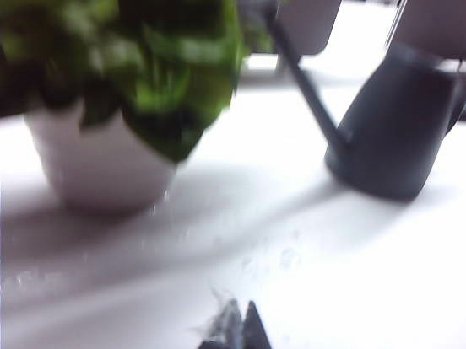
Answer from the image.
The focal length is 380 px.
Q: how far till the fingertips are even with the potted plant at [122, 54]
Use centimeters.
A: 12.5 centimeters
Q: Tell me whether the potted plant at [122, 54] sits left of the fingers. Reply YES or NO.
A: YES
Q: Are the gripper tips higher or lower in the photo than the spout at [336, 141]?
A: lower
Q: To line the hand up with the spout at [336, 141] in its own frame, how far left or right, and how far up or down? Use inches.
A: right 3.0 inches, down 4.8 inches
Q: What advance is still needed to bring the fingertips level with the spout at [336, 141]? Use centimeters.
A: 35.5 centimeters
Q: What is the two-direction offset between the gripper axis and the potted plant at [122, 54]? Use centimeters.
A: left 6.8 centimeters, up 3.4 centimeters
